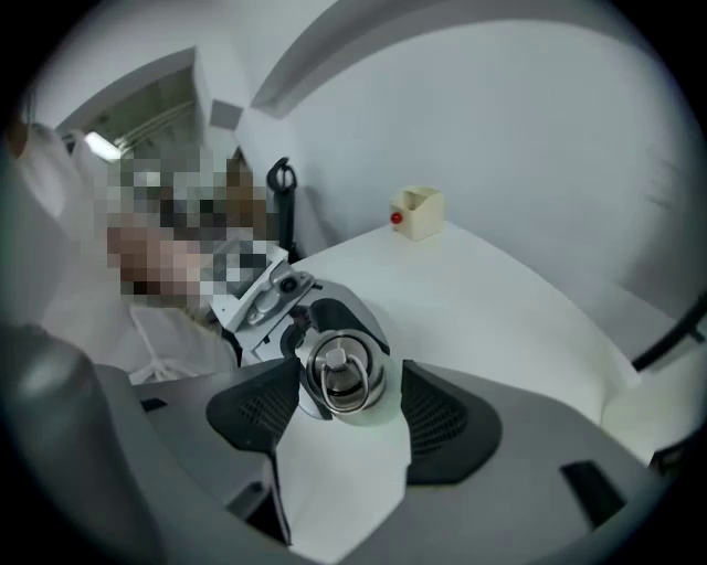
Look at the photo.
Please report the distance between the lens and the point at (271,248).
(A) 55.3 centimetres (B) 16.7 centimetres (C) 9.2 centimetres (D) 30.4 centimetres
(B) 16.7 centimetres
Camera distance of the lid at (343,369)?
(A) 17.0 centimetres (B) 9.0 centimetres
(B) 9.0 centimetres
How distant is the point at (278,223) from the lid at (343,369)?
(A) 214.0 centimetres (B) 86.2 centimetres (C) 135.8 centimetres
(B) 86.2 centimetres
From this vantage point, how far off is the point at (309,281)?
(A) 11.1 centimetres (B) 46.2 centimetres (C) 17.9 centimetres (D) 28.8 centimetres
(C) 17.9 centimetres
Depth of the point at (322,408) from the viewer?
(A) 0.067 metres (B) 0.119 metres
(B) 0.119 metres
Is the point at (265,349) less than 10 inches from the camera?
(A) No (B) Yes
(B) Yes
